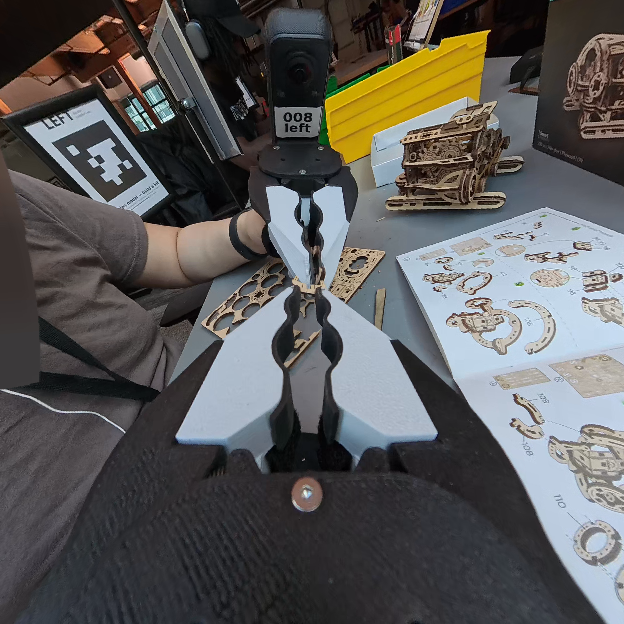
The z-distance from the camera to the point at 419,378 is eight centimetres.
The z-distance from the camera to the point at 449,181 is twenty-seven centimetres.
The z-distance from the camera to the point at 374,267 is twenty-eight centimetres.
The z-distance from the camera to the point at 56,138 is sixty-two centimetres.
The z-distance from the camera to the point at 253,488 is five centimetres.
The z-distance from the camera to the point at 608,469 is eleven centimetres.
